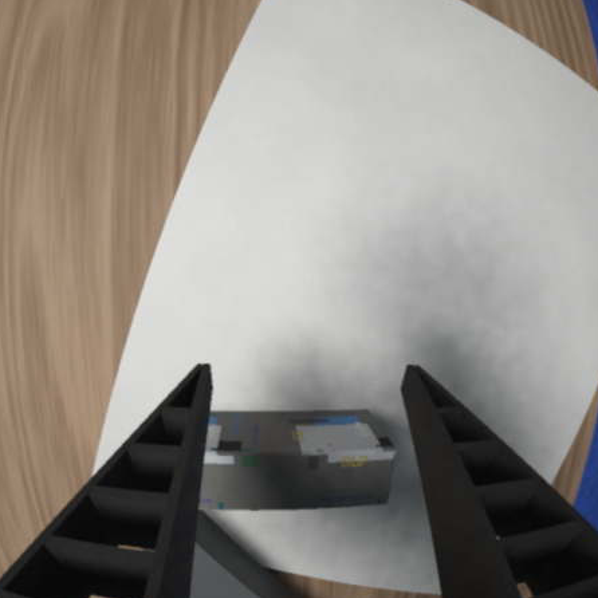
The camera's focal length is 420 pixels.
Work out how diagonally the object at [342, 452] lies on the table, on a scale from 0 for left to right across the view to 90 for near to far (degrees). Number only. 1
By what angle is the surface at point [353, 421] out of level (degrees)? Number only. 90
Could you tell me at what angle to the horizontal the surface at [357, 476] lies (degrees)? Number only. 0
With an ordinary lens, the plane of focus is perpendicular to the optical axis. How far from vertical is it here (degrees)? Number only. 82
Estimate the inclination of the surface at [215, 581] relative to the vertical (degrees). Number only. 90
